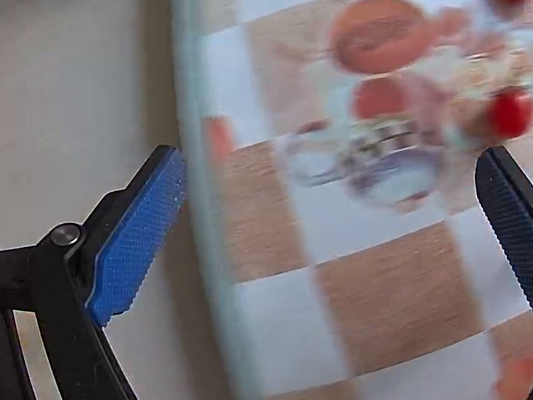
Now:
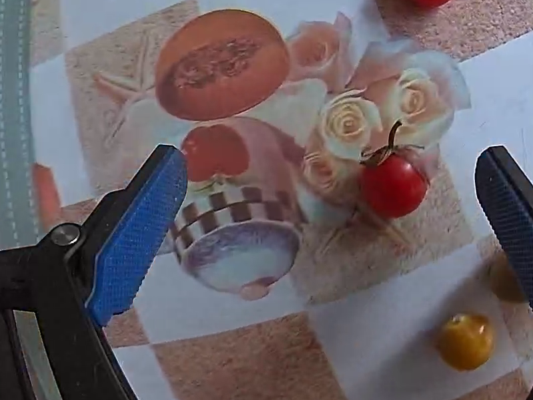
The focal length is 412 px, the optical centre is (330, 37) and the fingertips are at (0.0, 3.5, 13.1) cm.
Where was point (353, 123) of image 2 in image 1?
[479, 76]
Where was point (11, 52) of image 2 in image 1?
[193, 22]
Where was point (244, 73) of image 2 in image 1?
[401, 41]
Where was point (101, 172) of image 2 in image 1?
[281, 117]
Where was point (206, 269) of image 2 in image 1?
[374, 188]
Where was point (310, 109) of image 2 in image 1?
[450, 67]
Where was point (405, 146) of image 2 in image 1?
[515, 91]
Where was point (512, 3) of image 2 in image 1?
out of view
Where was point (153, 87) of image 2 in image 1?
[329, 50]
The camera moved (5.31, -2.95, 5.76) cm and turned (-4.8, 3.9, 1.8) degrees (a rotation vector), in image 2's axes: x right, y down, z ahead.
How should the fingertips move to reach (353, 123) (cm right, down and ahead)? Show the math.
In image 1: (479, 76)
Lens distortion: too large to triangulate
Depth ≈ 14.3 cm
Right of the camera = (x - centre x) · depth / focal length = (353 - 330) · 14.3 / 412 = 0.8 cm
Down from the camera = (y - centre y) · depth / focal length = (123 - 37) · 14.3 / 412 = 3.0 cm
Offset = (right, down, depth) - fingertips = (0.8, 3.0, 14.3) - (0.0, 3.5, 13.1) = (0.8, -0.5, 1.2) cm
Would closing now pinch that exact spot? maybe
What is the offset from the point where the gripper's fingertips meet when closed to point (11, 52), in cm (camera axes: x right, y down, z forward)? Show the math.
In image 1: (193, 22)
Lens distortion: too large to triangulate
Depth ≈ 13.6 cm
Right of the camera ≈ -13.5 cm
Down from the camera ≈ 0.6 cm
Offset = (right, down, depth) - fingertips = (-13.5, 0.6, 13.6) - (0.0, 3.5, 13.1) = (-13.5, -2.9, 0.5) cm
Would closing now pinch that exact spot? no
